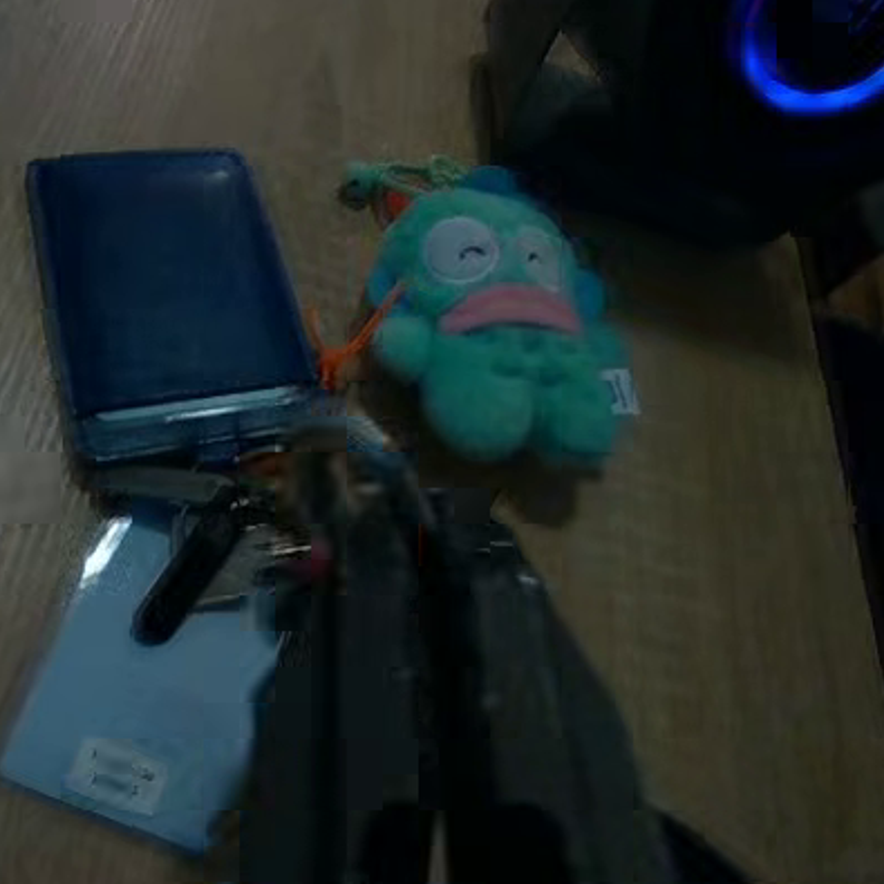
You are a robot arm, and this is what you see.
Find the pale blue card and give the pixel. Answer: (151, 697)
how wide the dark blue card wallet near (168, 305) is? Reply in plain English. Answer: The span of the dark blue card wallet near (168, 305) from edge to edge is 70mm.
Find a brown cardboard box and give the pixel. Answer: I can't see the brown cardboard box here.
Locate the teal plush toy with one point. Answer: (491, 327)
